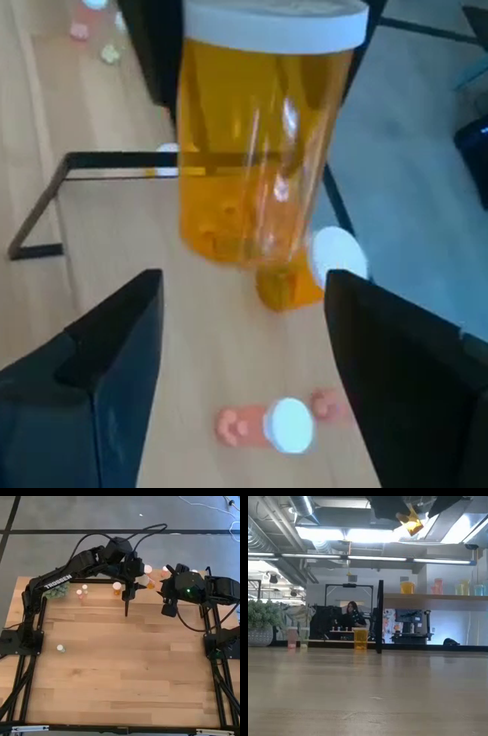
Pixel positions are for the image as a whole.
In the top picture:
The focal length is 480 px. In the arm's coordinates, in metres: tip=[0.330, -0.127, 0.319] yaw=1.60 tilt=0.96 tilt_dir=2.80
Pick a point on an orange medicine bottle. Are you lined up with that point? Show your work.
Orange medicine bottle: pixel (255, 146)
Spot straight below the gripper: (3, 428)
Offset right in the picture ≈ -0.001 m
Offset up in the picture ≈ 0.035 m
Picture right, in the arm's axes = (cos(yaw), sin(yaw)) = (cos(1.60), sin(1.60)) = (-0.029, 1.000)
Picture up, in the arm's axes = (-sin(yaw), cos(yaw)) = (-1.000, -0.029)
Move = offset right × picture right + offset up × picture up = -0.001 × (-0.029, 1.000) + 0.035 × (-1.000, -0.029) = (-0.035, -0.002) m
Goal = tip + move = (0.330, -0.127) + (-0.035, -0.002) = (0.295, -0.129) m
Distance to move = √((-0.035)² + (-0.002)²) = 0.035 m
Lined up (within 0.02 m)? 0.035 ≥ 0.02, so no
